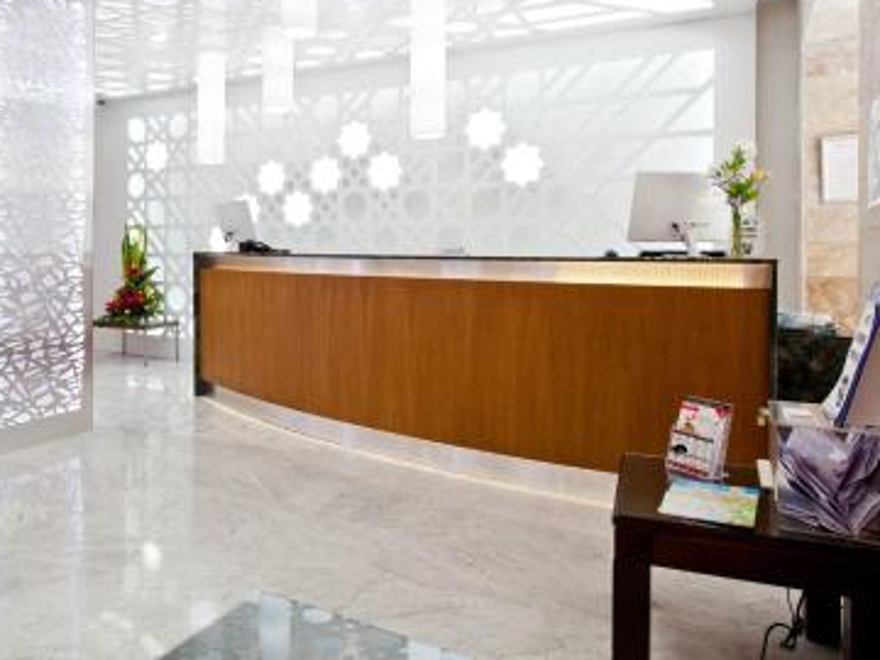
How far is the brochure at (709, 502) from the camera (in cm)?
187.3
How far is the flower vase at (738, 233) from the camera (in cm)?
351.2
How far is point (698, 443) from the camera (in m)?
2.07
